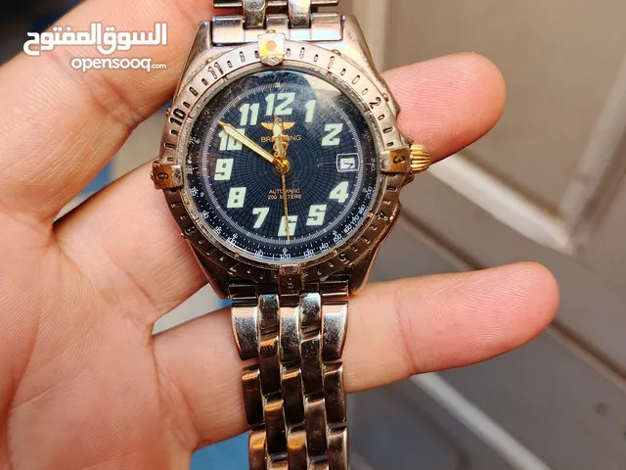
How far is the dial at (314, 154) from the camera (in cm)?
10.7
